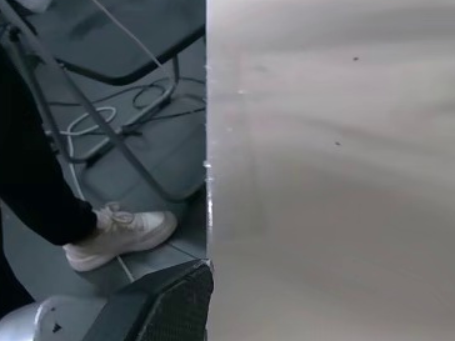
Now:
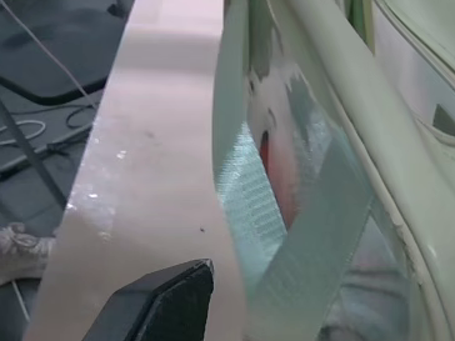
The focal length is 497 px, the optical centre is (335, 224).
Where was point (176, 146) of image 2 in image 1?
[290, 76]
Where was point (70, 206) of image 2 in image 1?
[212, 142]
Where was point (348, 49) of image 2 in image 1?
out of view
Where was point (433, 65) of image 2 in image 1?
out of view
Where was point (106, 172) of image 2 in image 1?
[234, 108]
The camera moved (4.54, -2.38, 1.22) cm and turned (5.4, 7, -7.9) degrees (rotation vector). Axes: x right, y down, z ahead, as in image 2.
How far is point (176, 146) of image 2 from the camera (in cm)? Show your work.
In image 1: (290, 76)
Lens distortion: small
Corrected for the turn = (290, 76) rotated by (-5.4, -7, 7.9) degrees = (247, 115)
Disparity in x = 247 - 176 = 71 px
Pixels from centre = 247 - 335 = -88 px
Depth = (focal length * move right - pixels from centre * move ahead) / disparity = (497 * 4.54 - (-88) * 1.22) / 71 = (2256.38 - (-107.36)) / 71 = 2363.74 / 71 = 33.3 cm
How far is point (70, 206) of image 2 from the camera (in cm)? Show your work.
In image 1: (212, 142)
Lens distortion: small
Corrected for the turn = (212, 142) rotated by (-5.4, -7, 7.9) degrees = (157, 167)
Disparity in x = 157 - 70 = 87 px
Pixels from centre = 157 - 335 = -178 px
Depth = (focal length * move right - pixels from centre * move ahead) / disparity = (497 * 4.54 - (-178) * 1.22) / 87 = (2256.38 - (-217.16)) / 87 = 2473.54 / 87 = 28.4 cm
